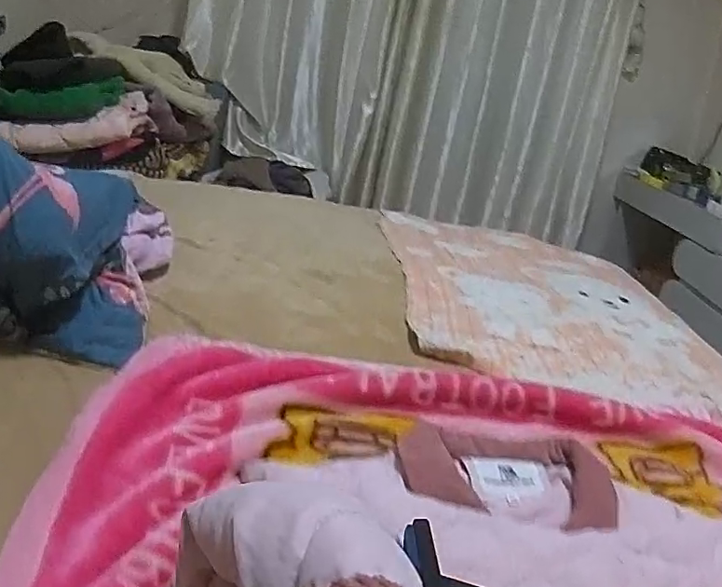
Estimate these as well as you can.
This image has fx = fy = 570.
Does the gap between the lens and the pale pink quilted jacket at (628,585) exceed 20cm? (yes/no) yes
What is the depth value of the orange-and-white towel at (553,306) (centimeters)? 121.0cm
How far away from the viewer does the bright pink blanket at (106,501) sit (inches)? 18.0in
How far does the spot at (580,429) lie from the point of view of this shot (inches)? 27.7in
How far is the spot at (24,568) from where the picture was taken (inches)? 14.6in
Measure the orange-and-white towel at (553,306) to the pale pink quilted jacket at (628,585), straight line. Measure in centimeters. 89.3cm
